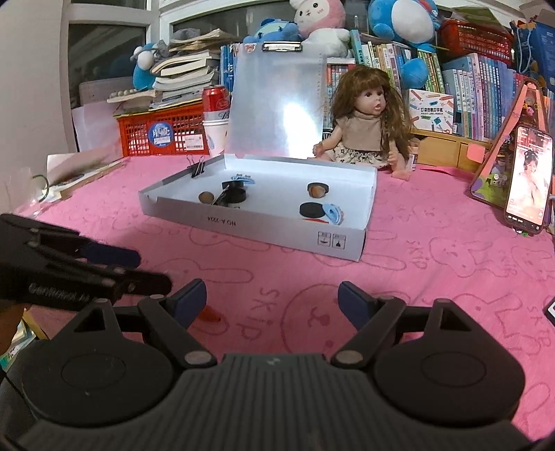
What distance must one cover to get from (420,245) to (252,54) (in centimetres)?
56.9

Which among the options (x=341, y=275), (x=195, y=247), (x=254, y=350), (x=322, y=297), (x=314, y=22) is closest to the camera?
(x=254, y=350)

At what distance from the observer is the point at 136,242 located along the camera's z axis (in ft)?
0.912

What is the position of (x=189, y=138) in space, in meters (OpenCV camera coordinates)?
(-0.238, -0.229, 0.672)

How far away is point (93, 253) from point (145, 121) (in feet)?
2.159

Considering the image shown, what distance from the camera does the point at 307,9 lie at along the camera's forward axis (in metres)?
0.537

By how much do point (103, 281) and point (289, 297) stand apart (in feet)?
0.456

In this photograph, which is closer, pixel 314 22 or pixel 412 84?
pixel 412 84

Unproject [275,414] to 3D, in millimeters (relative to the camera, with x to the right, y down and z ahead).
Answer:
(0, 37, 39)

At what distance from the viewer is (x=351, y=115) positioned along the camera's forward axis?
494 millimetres

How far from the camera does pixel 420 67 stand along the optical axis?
446 millimetres

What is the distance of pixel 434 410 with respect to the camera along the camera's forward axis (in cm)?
3.4

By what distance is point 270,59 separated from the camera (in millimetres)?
546

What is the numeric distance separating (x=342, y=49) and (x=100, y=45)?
77.8 cm

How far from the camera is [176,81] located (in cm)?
59.6

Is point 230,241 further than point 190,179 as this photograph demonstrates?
No

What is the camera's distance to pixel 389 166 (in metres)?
0.525

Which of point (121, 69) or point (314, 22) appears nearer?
point (314, 22)

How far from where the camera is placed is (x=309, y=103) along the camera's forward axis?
546 mm

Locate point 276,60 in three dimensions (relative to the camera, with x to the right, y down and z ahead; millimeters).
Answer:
(5, -390, 544)

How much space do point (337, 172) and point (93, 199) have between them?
0.463m

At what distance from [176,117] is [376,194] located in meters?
0.571

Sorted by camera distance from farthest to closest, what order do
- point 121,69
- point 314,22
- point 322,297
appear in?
point 121,69 > point 314,22 > point 322,297
